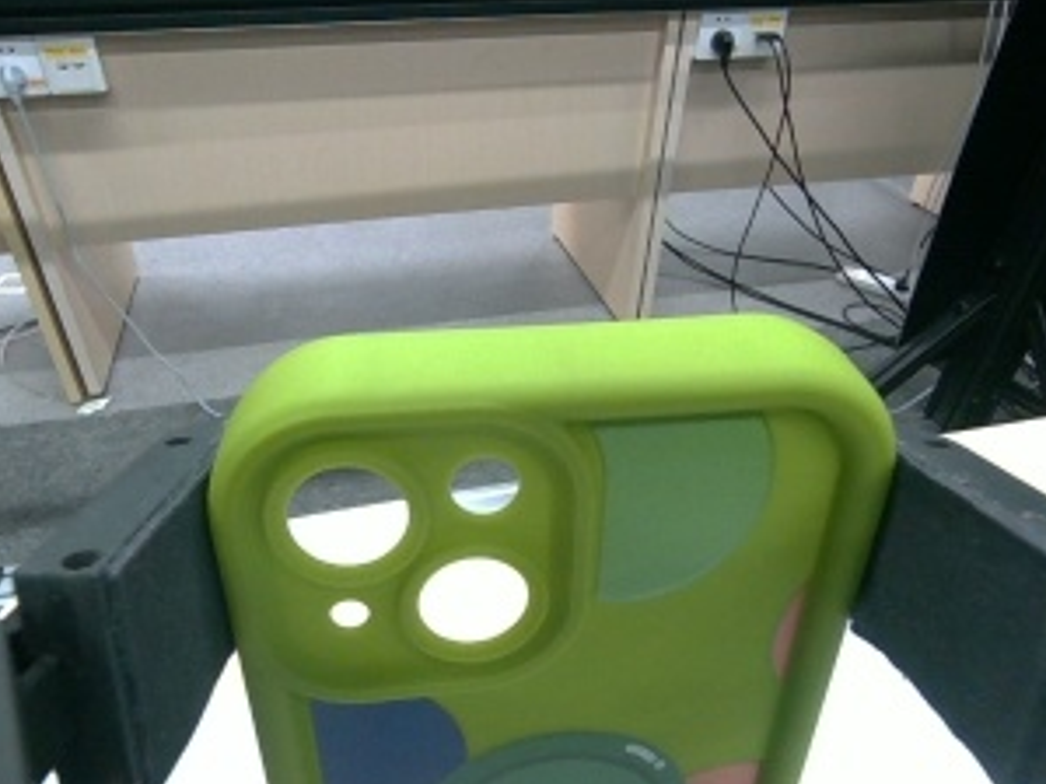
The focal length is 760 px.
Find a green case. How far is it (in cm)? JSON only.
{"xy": [536, 659], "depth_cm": 9.2}
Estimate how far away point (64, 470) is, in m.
1.382
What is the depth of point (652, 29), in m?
1.367
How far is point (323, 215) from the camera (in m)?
1.471
